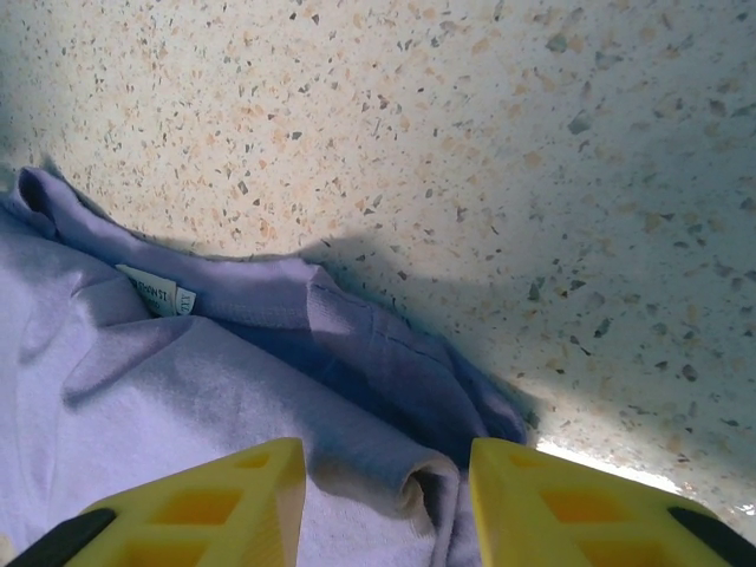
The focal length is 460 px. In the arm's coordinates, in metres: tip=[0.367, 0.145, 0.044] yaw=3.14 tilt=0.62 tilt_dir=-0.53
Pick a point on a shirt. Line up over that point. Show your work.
Shirt: at (389, 473)
Where the gripper would land: (390, 456)
Gap right in the image ≈ 0.001 m
Gap up in the image ≈ -0.002 m
Image right, in the arm's axes = (cos(yaw), sin(yaw)) = (cos(3.14), sin(3.14)) = (-1.000, 0.002)
Image up, in the arm's axes = (-sin(yaw), cos(yaw)) = (-0.002, -1.000)
Move = gap right × image right + gap up × image up = 0.001 × (-1.000, 0.002) + (-0.002) × (-0.002, -1.000) = (-0.001, 0.002) m
Goal = tip + move = (0.367, 0.145) + (-0.001, 0.002) = (0.366, 0.147) m
Length of the move = √((-0.001)² + 0.002²) = 0.002 m
Lined up to begin with (within 0.02 m)? 0.002 < 0.02, so yes
